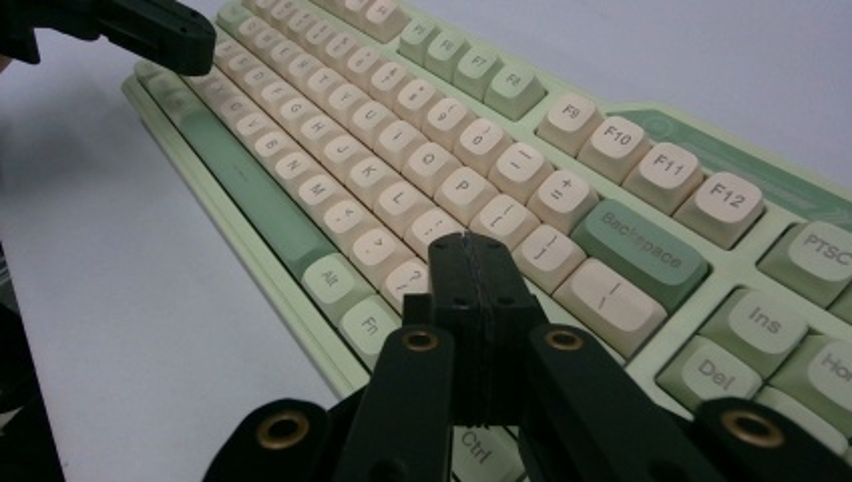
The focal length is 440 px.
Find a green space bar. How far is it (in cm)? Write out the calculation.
Pixel: (300, 246)
Edge pixels: (236, 204), (269, 177)
Size in pixels = √((269 − 236)² + (204 − 177)²) = 43 px
Actual size ≈ 1.7 cm
Depth = focal length × actual size ÷ size in pixels = 440 × 1.7 ÷ 43 = 17.4 cm
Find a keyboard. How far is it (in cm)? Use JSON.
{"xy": [368, 135], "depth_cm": 18.1}
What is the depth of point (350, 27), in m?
0.226
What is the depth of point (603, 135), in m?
0.147
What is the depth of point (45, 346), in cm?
18.9
